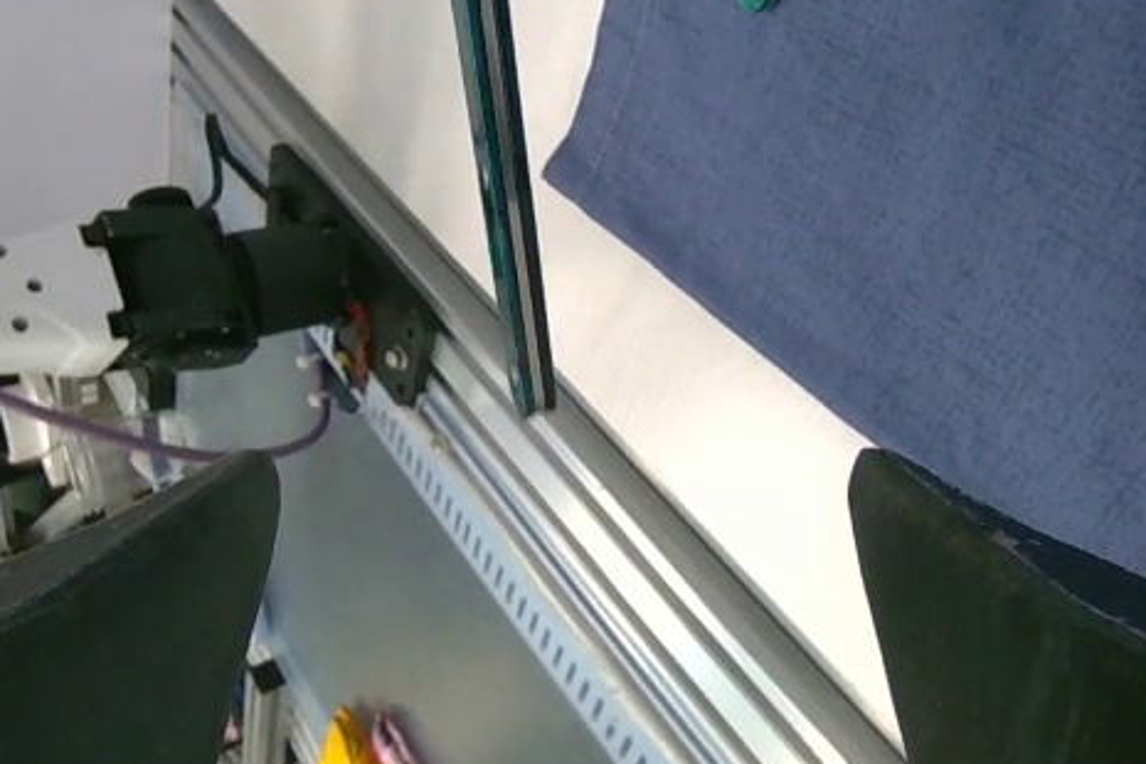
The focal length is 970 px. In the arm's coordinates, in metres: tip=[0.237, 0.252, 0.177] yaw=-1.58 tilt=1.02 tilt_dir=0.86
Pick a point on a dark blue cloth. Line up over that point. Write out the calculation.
Dark blue cloth: pixel (1038, 210)
Spot straight below the gripper: (1055, 303)
Gap right in the image ~ -0.008 m
Gap up in the image ~ 0.024 m
Image right, in the arm's axes = (cos(yaw), sin(yaw)) = (cos(-1.58), sin(-1.58)) = (-0.009, -1.000)
Image up, in the arm's axes = (-sin(yaw), cos(yaw)) = (1.000, -0.009)
Move = gap right * image right + gap up * image up = -0.008 * (-0.009, -1.000) + 0.024 * (1.000, -0.009) = (0.024, 0.008) m
Goal = tip + move = (0.237, 0.252) + (0.024, 0.008) = (0.261, 0.260) m
Distance to move = sqrt(0.024**2 + 0.008**2) = 0.025 m
Lined up before moving (within 0.02 m)? 0.025 >= 0.02, so no
